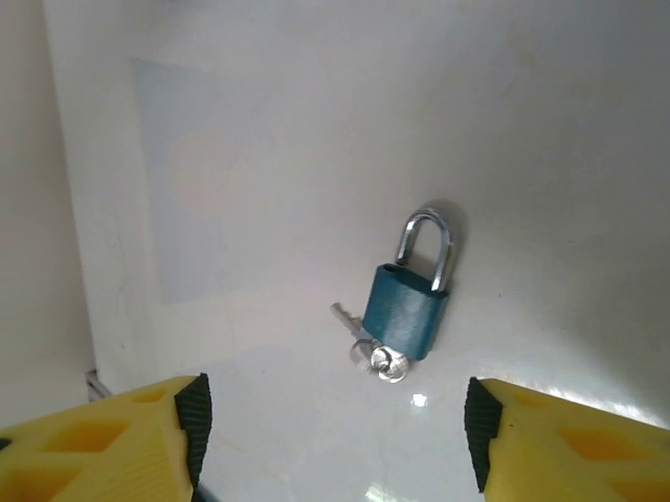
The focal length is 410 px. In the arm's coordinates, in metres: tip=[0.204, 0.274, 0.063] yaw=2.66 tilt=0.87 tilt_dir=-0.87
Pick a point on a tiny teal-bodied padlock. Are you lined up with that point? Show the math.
Tiny teal-bodied padlock: pixel (405, 302)
Going straight down, the gripper lands at: (463, 339)
Gap right in the image ≈ -0.016 m
Gap up in the image ≈ 0.011 m
Image right, in the arm's axes = (cos(yaw), sin(yaw)) = (cos(2.66), sin(2.66)) = (-0.886, 0.463)
Image up, in the arm's axes = (-sin(yaw), cos(yaw)) = (-0.463, -0.886)
Move = gap right * image right + gap up * image up = -0.016 * (-0.886, 0.463) + 0.011 * (-0.463, -0.886) = (0.009, -0.017) m
Goal = tip + move = (0.204, 0.274) + (0.009, -0.017) = (0.213, 0.257) m
Length of the move = sqrt(0.009^2 + (-0.017)^2) = 0.019 m
Lined up (within 0.02 m)? 0.019 < 0.02, so yes
